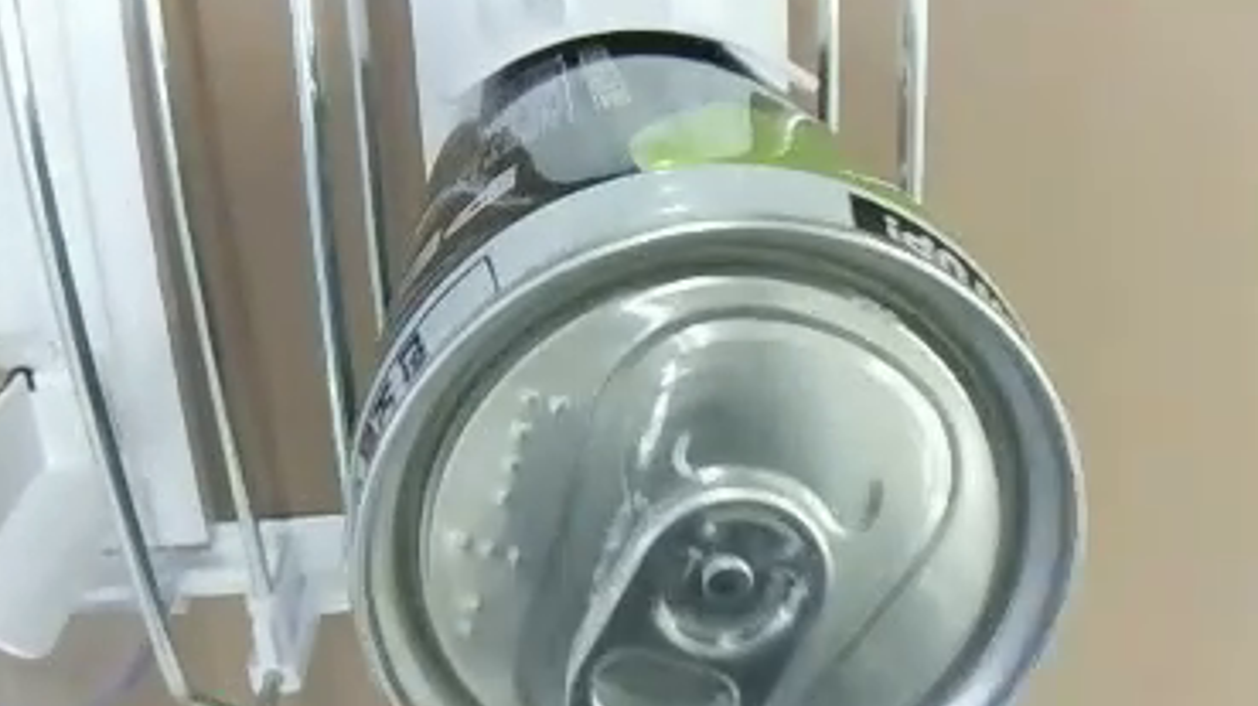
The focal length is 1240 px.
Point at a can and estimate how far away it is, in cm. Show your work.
Position in the image: (717, 509)
Edges: (382, 367), (1072, 572)
Apparent size = √((1072 − 382)² + (572 − 367)²) = 720 px
Actual size ≈ 5.5 cm
Distance = focal length × actual size / apparent size = 1240 × 5.5 / 720 = 9.5 cm
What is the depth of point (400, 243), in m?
0.227
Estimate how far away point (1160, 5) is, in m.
0.208
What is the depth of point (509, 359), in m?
0.083
